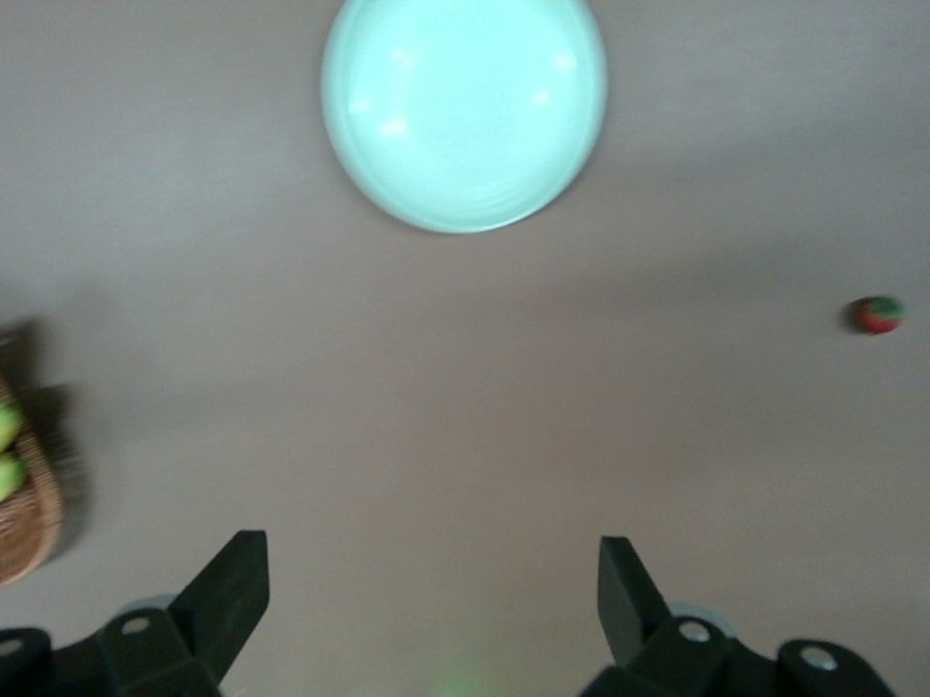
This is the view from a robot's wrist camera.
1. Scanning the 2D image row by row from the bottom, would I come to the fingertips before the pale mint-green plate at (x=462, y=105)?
Yes.
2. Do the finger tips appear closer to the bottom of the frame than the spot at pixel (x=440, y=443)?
Yes.
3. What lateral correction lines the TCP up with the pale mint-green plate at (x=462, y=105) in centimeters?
The lateral move that lines the hand up with the pale mint-green plate is 0.5 cm to the right.
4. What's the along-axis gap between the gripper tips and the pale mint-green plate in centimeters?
Along the gripper's pointing direction, the pale mint-green plate lies ahead of the fingertips by 29.0 cm.
